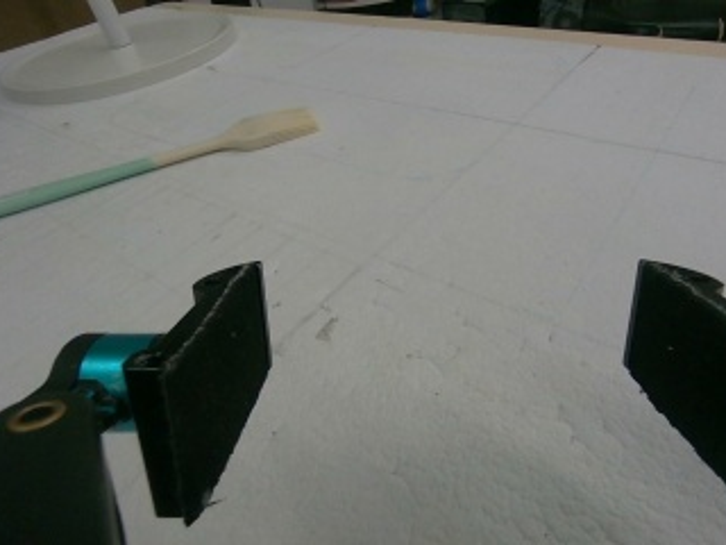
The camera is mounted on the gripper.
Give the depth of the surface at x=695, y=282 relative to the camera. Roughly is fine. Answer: 0.08 m
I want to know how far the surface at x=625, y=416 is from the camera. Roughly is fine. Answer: 0.12 m
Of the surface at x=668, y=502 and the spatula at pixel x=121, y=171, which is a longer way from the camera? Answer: the spatula at pixel x=121, y=171
